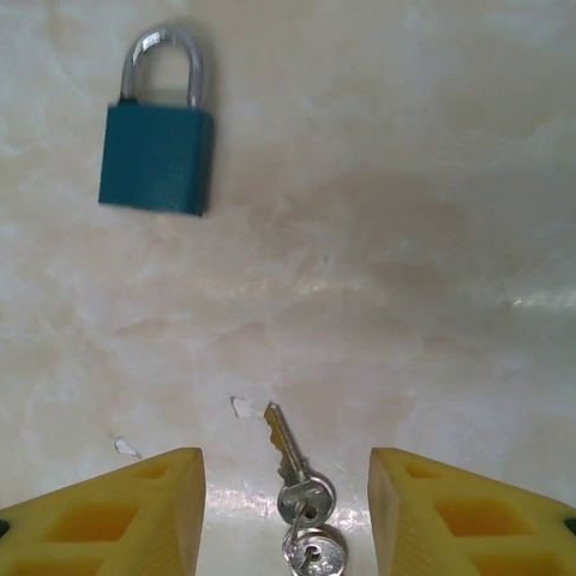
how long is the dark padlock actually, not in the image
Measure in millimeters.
Roughly 65 millimetres.
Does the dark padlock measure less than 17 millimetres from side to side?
No.
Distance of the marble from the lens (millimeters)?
Roughly 147 millimetres.
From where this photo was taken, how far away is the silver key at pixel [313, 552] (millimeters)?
Roughly 160 millimetres.
